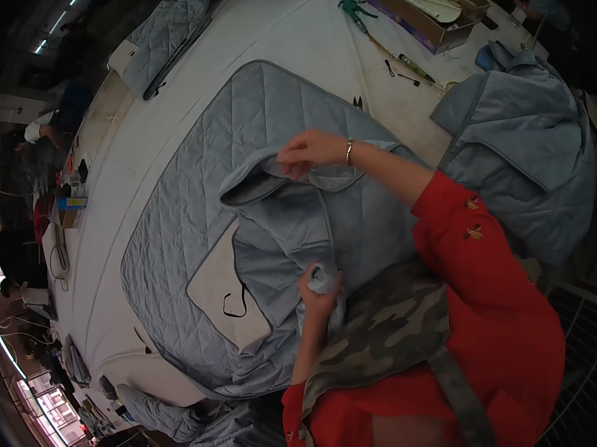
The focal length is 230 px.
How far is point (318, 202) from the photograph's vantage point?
0.500 m

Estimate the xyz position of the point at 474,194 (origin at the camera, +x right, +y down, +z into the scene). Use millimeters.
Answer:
(262, -48, 268)

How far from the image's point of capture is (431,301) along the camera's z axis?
20.5 cm

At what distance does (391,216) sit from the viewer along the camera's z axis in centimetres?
49.2

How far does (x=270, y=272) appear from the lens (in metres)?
0.498

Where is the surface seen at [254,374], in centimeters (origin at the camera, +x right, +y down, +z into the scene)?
(-12.8, 43.5, 54.9)

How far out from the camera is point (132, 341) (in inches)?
29.87

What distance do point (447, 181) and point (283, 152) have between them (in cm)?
26.1

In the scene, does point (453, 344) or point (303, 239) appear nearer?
point (453, 344)

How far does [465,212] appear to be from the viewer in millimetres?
254

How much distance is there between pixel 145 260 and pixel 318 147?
740 millimetres

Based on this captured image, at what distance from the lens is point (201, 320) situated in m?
0.646

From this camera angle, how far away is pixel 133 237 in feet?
2.379

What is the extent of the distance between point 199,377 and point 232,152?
76.3 cm

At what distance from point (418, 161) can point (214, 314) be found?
2.325ft

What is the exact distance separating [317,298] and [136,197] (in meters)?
0.785

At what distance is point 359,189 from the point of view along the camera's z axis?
0.514 meters

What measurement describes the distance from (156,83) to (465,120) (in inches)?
43.17

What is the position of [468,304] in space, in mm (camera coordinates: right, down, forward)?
(169, 77, 170)

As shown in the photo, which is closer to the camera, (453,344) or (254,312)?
(453,344)
